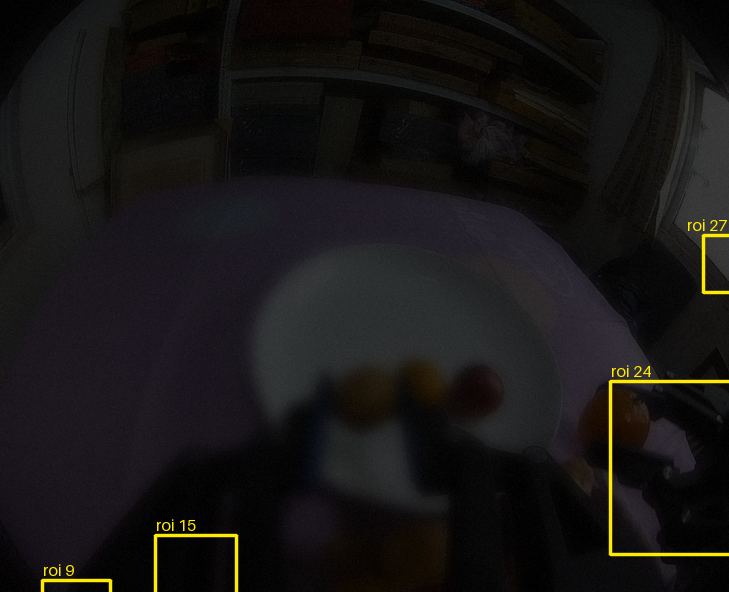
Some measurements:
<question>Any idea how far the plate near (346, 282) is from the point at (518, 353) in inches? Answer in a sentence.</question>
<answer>Going straight from the plate near (346, 282) to the point at (518, 353) covers 7.1 inches.</answer>
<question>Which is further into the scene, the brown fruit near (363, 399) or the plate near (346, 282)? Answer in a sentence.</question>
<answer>Ranking the brown fruit near (363, 399) and the plate near (346, 282) by depth, the farther comes out as the plate.</answer>
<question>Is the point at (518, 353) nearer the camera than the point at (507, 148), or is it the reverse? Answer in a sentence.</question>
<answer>Depth-wise, of the point at (518, 353) and the point at (507, 148), the nearer is the point at (518, 353).</answer>
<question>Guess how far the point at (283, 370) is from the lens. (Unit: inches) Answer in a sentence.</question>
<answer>Looking through the camera, the point at (283, 370) is about 7.5 inches away.</answer>
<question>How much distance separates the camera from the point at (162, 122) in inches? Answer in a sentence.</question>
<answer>The distance between the lens and the point at (162, 122) is 33.0 inches.</answer>
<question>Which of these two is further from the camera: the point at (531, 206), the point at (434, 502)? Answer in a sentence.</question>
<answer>Between the point at (531, 206) and the point at (434, 502), the object deeper in the scene is the point at (531, 206).</answer>
